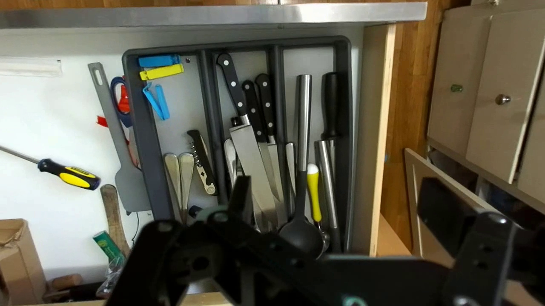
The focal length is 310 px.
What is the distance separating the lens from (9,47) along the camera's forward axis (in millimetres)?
473

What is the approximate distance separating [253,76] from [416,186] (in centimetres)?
105.8

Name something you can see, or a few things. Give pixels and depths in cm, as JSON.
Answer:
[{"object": "big knife", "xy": [254, 168], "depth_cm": 54.4}, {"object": "black ladle", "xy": [302, 238], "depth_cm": 58.1}, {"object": "drawer", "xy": [212, 15], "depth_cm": 33.8}]

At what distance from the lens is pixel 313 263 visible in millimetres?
86

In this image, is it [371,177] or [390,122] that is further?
[390,122]

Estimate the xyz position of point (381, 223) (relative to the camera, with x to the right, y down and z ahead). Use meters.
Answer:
(0.216, 0.141, 0.631)

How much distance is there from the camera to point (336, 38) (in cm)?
45.8

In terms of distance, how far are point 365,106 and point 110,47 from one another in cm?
40.9

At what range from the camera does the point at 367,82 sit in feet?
1.634

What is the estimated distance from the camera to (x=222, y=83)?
50.7 centimetres

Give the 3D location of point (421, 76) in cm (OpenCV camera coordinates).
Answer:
(58.8, -31.2, 125.4)

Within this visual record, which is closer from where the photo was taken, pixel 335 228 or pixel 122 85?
pixel 122 85

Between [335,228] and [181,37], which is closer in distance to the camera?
[181,37]

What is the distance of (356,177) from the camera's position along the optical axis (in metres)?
0.550

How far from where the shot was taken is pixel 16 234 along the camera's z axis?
1.815ft

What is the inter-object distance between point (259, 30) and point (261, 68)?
5.7cm

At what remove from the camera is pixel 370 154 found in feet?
1.620

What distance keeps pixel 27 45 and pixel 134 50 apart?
185 millimetres
